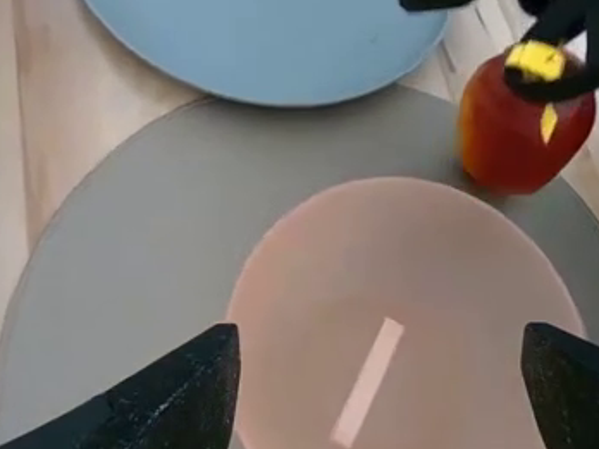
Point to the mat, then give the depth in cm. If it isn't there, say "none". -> [116, 279], 30 cm
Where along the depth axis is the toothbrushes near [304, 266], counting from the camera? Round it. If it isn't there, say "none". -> none
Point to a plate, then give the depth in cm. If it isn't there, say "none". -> [253, 4], 39 cm
